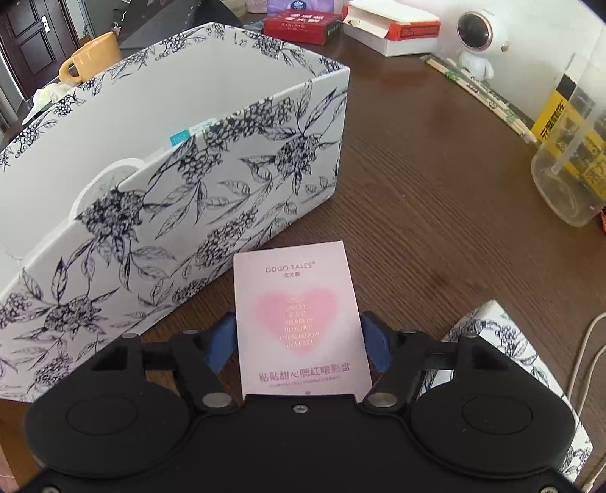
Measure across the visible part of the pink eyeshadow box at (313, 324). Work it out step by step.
True size ≈ 5.6 cm
Edges: (237, 332), (360, 320)
Apparent size = √((360 − 237)² + (332 − 320)²) = 124 px
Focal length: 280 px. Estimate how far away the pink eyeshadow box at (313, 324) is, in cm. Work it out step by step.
Distance from the camera = focal length × true size / apparent size = 280 × 5.6 / 124 = 12.6 cm
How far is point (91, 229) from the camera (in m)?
0.08
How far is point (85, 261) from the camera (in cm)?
8.8
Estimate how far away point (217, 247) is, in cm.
14.9
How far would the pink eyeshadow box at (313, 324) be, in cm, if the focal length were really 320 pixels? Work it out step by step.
Distance from the camera = focal length × true size / apparent size = 320 × 5.6 / 124 = 14.5 cm
